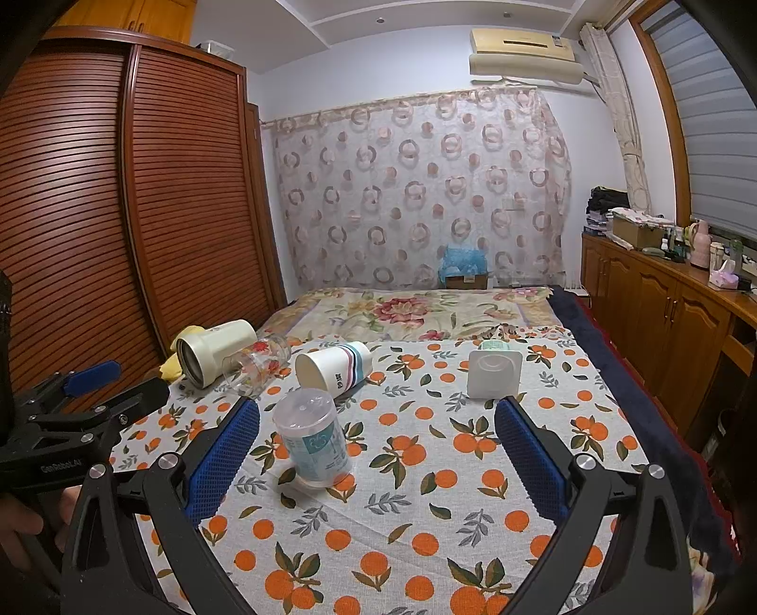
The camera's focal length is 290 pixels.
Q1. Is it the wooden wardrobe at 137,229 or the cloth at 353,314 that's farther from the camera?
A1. the cloth

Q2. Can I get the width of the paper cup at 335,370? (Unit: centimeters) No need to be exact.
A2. 6 cm

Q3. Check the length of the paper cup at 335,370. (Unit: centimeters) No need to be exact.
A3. 10 cm

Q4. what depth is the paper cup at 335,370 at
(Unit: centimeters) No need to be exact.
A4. 34 cm

